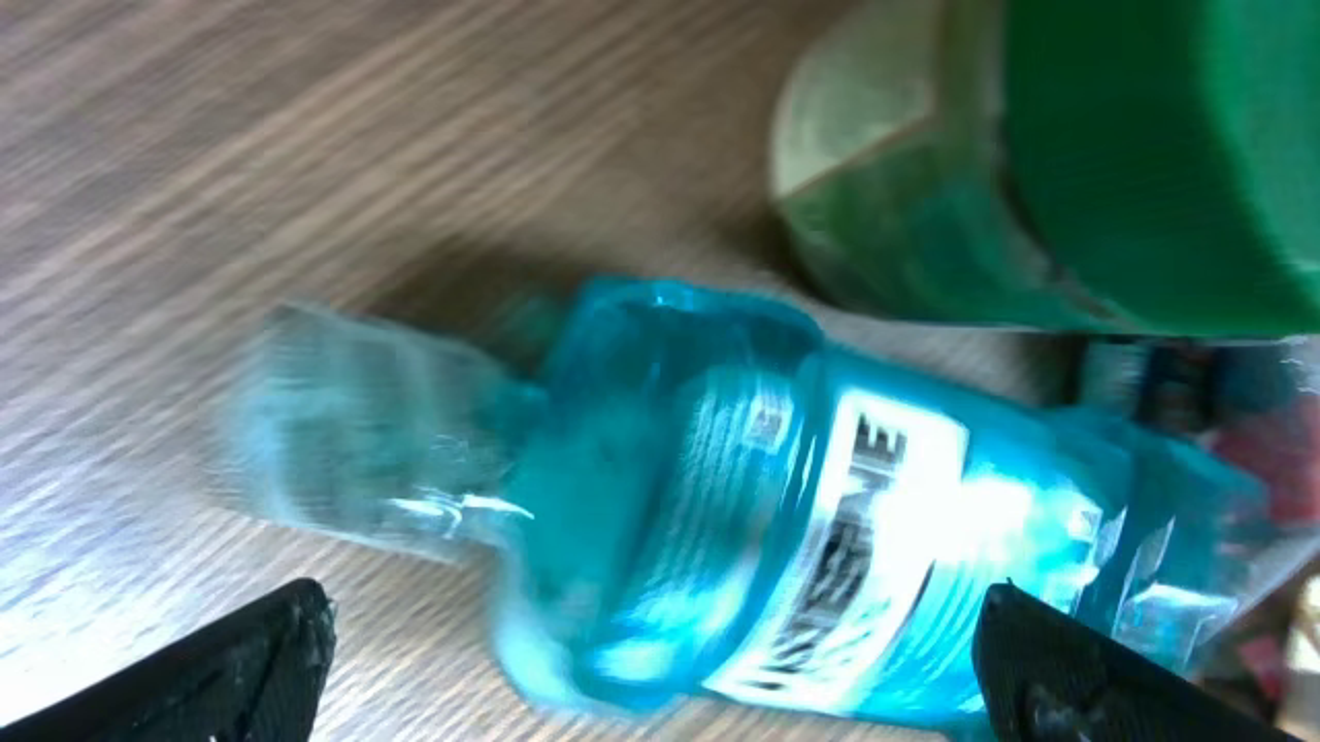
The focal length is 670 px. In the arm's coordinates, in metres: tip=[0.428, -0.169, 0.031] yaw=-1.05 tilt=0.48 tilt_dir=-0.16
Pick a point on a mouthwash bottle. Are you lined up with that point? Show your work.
Mouthwash bottle: pixel (757, 503)
Spot straight below the gripper: (650, 612)
Gap right in the picture: about 0.016 m
Gap up in the picture: about 0.015 m
Picture right, in the arm's axes = (cos(yaw), sin(yaw)) = (cos(-1.05), sin(-1.05)) = (0.498, -0.867)
Picture up, in the arm's axes = (-sin(yaw), cos(yaw)) = (0.867, 0.498)
Move = gap right * picture right + gap up * picture up = 0.016 * (0.498, -0.867) + 0.015 * (0.867, 0.498) = (0.021, -0.006) m
Target = tip + move = (0.428, -0.169) + (0.021, -0.006) = (0.449, -0.175) m
Length of the move = sqrt(0.021^2 + (-0.006)^2) = 0.022 m
Lined up (within 0.02 m)? 0.022 >= 0.02, so no
